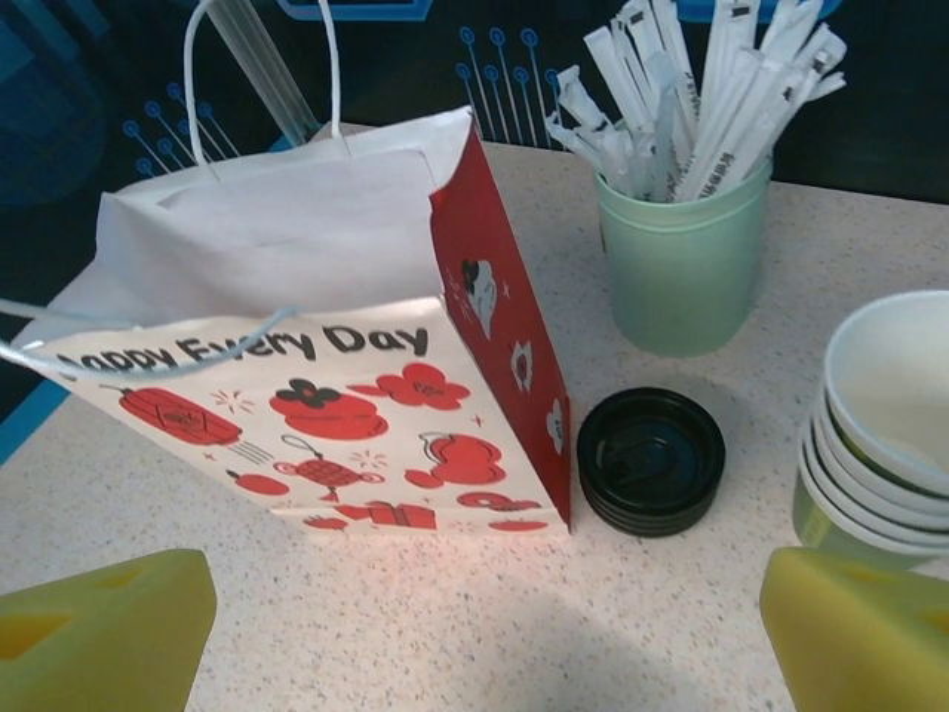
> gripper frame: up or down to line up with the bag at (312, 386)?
down
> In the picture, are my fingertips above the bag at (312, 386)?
no
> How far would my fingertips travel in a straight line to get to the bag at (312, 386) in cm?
about 19 cm
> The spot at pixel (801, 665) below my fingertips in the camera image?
yes
